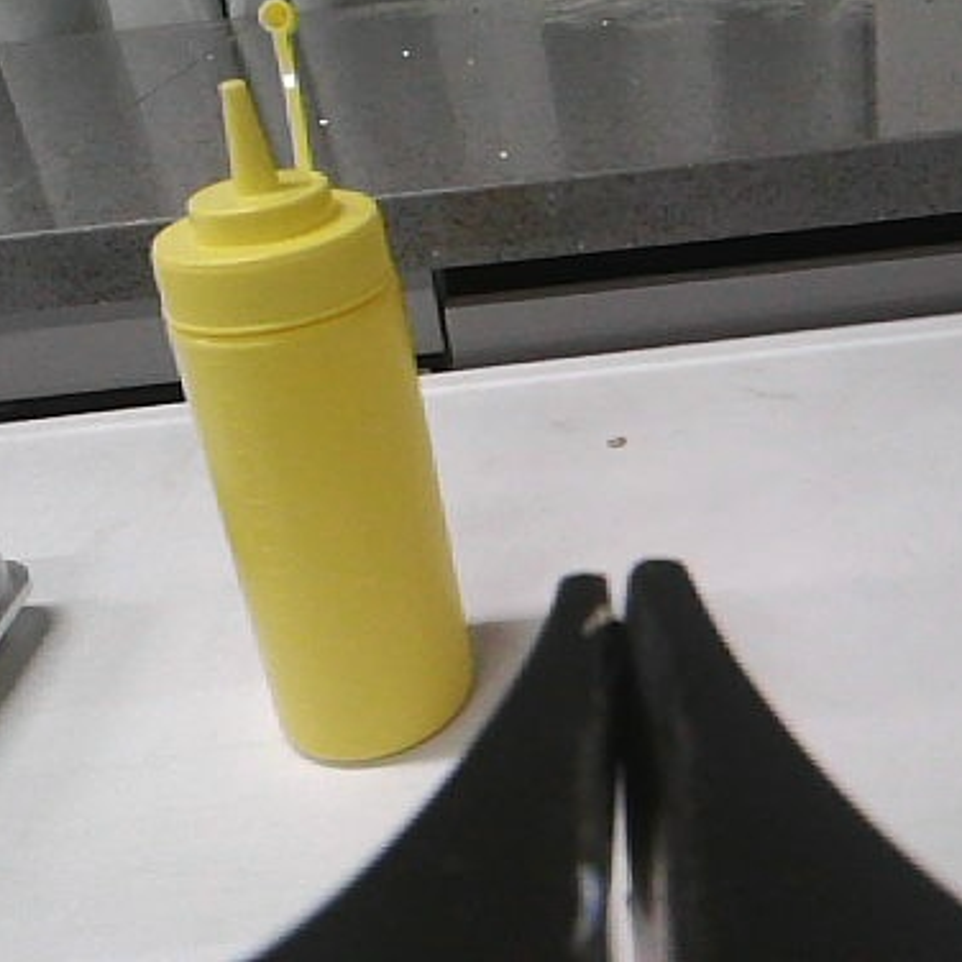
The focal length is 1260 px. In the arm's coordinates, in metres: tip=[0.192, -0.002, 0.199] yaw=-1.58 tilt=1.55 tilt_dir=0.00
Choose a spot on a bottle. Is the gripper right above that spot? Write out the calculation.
Bottle: pixel (321, 477)
Spot straight below the gripper: below the picture
Gap right in the picture ≈ -0.095 m
Gap up in the picture ≈ 0.199 m
Picture right, in the arm's axes = (cos(yaw), sin(yaw)) = (cos(-1.58), sin(-1.58)) = (-0.009, -1.000)
Picture up, in the arm's axes = (-sin(yaw), cos(yaw)) = (1.000, -0.009)
Move = gap right × picture right + gap up × picture up = -0.095 × (-0.009, -1.000) + 0.199 × (1.000, -0.009) = (0.200, 0.093) m
Target = tip + move = (0.192, -0.002) + (0.200, 0.093) = (0.392, 0.091) m
Length of the move = √(0.200² + 0.093²) = 0.221 m
Lined up (within 0.02 m)? 0.221 ≥ 0.02, so no
